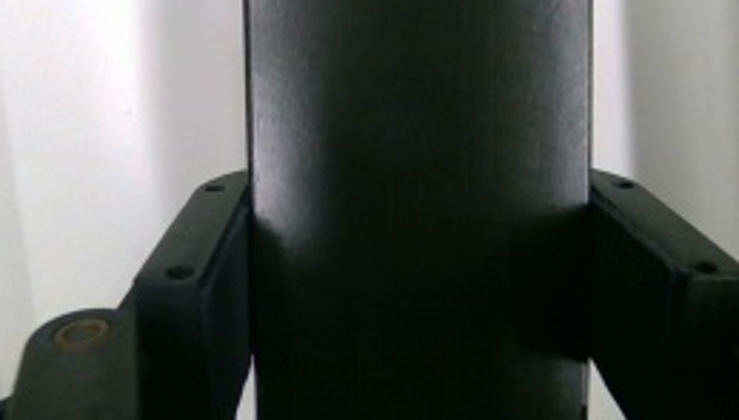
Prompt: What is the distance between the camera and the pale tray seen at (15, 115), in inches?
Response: Roughly 5.2 inches from the viewpoint.

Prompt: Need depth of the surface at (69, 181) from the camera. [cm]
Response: Maybe 13.7 centimeters.

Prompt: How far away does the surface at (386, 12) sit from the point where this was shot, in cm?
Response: Roughly 7.2 centimeters from the viewpoint.

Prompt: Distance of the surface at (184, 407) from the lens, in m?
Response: It's about 0.069 meters away.

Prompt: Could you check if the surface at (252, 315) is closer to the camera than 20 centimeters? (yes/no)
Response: yes

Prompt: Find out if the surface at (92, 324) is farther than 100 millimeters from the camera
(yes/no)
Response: no

